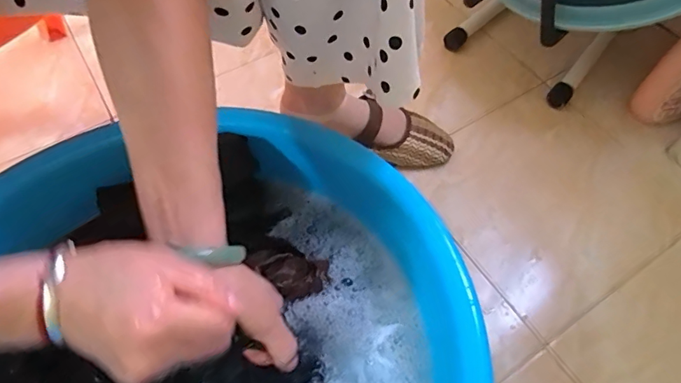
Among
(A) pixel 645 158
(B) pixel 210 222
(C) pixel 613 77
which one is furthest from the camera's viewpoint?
(C) pixel 613 77

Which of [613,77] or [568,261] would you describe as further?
[613,77]

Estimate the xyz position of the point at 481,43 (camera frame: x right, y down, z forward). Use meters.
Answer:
(0.246, -0.257, 0.796)

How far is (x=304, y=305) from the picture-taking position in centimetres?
46.0

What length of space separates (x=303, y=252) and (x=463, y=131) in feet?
1.094

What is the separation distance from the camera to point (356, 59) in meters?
0.481

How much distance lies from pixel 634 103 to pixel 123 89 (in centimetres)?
68.5

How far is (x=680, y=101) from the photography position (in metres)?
0.637

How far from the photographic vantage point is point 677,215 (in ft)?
1.902

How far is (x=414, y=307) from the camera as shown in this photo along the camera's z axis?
0.453 metres

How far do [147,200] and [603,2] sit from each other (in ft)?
1.812

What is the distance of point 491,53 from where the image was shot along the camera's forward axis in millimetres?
778

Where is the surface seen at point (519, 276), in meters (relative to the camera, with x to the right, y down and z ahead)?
(0.220, 0.104, 0.566)

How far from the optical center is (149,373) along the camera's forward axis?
296mm

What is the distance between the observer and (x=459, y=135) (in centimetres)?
69.0

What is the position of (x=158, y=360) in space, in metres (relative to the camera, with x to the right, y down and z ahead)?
(-0.104, 0.097, 0.288)

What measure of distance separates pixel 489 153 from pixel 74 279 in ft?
1.766

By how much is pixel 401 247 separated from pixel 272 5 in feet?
0.810

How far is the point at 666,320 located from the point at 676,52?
349 millimetres

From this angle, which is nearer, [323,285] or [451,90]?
[323,285]

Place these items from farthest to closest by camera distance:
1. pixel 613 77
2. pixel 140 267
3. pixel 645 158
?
1. pixel 613 77
2. pixel 645 158
3. pixel 140 267

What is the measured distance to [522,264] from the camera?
1.886 ft

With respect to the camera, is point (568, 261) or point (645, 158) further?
point (645, 158)
